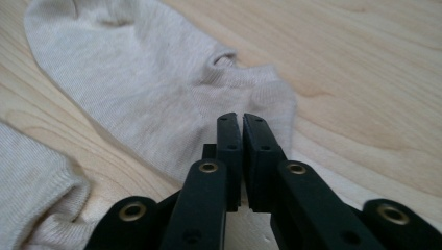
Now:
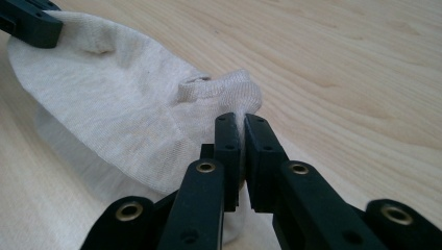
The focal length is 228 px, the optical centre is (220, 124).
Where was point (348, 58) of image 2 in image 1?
[345, 45]
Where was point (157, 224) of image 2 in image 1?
on the gripper
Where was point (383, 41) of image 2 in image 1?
[394, 13]
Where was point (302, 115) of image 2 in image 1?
hidden
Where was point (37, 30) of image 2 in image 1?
moved
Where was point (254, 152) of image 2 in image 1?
on the gripper
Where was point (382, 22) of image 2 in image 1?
out of view
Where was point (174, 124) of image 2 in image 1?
moved
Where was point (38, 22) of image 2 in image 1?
moved
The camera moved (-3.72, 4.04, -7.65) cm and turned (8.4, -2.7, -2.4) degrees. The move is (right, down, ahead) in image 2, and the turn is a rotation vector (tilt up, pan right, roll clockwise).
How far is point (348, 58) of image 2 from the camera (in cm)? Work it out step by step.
Same point in image 1: (345, 45)
Lens distortion: small
Corrected for the turn = (345, 45) rotated by (-8.4, 2.7, 2.4) degrees = (357, 85)
Shift in y = 85 - 58 = 27 px
Pixels from centre = 85 - 124 = -39 px
Depth = (focal length * move down - pixels from centre * move ahead) / shift = (228 * 4.04 - (-39) * (-7.65)) / 27 = (921.12 - 298.35) / 27 = 622.77 / 27 = 23.1 cm
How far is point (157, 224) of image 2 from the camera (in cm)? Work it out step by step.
Same point in image 1: it moves with the camera, so can't triangulate
Estimated depth ≈ 5.9 cm
